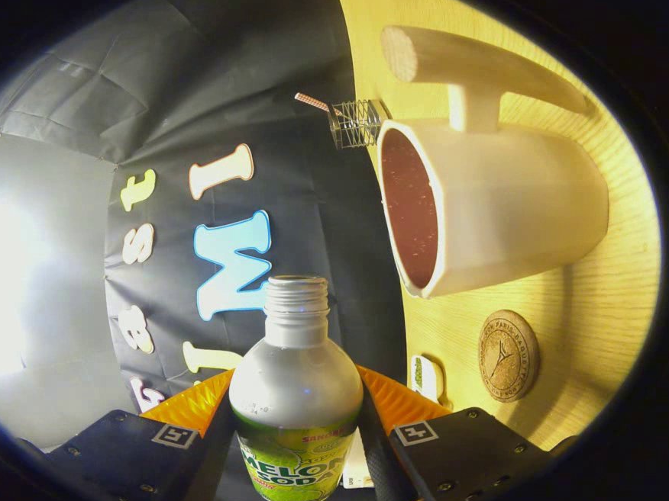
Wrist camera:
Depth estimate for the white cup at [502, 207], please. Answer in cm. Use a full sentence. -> The estimated depth of the white cup at [502, 207] from the camera is 5.5 centimetres.
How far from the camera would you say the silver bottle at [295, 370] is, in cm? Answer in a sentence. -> The camera's distance to the silver bottle at [295, 370] comes out to 8.7 centimetres.
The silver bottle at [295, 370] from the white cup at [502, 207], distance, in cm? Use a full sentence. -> Measured in 3D, the distance from the silver bottle at [295, 370] to the white cup at [502, 207] is 9.6 centimetres.
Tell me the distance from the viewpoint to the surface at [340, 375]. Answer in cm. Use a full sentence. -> The image puts the surface at [340, 375] at a depth of 9.3 centimetres.
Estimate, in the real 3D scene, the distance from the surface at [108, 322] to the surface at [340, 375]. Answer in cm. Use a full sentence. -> The straight-line distance between the surface at [108, 322] and the surface at [340, 375] is 147.4 centimetres.
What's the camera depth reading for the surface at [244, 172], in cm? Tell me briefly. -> The surface at [244, 172] is at a depth of 76.3 centimetres.
